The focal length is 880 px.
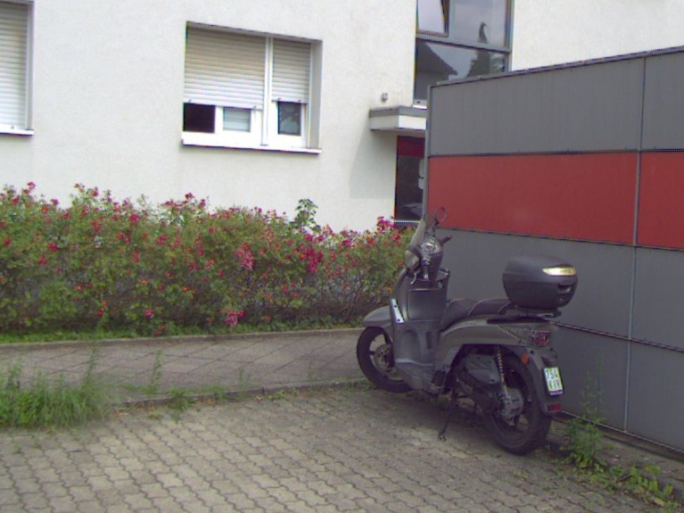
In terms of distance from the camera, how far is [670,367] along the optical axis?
492 cm

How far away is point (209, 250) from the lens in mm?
8661

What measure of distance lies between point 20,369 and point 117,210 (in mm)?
2063

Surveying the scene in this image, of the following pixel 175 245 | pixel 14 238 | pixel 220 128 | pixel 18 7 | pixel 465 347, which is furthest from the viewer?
pixel 220 128

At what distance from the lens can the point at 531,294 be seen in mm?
4941

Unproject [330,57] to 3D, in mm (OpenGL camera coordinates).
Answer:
(-143, 2397, -10901)

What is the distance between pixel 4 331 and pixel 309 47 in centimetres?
511

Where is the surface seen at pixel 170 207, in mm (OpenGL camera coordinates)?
(-1735, 489, -8977)

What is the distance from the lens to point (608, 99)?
5.29 meters

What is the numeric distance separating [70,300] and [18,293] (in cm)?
43

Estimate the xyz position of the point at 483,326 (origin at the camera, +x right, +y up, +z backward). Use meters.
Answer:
(0.85, -0.40, -5.25)

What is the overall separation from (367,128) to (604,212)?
6193 millimetres

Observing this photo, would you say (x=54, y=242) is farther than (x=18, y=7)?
No

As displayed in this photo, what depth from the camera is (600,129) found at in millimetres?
5364

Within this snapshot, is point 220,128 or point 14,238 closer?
point 14,238

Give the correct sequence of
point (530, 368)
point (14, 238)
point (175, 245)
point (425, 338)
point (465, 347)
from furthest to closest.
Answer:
1. point (175, 245)
2. point (14, 238)
3. point (425, 338)
4. point (465, 347)
5. point (530, 368)

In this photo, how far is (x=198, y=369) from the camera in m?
7.03

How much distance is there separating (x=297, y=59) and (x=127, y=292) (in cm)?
407

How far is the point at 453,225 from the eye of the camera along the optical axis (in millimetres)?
6752

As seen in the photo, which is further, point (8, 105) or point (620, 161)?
point (8, 105)

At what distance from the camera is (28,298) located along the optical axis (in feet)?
30.8

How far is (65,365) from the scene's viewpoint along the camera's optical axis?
22.7 feet

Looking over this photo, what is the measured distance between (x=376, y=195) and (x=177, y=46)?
10.3 ft
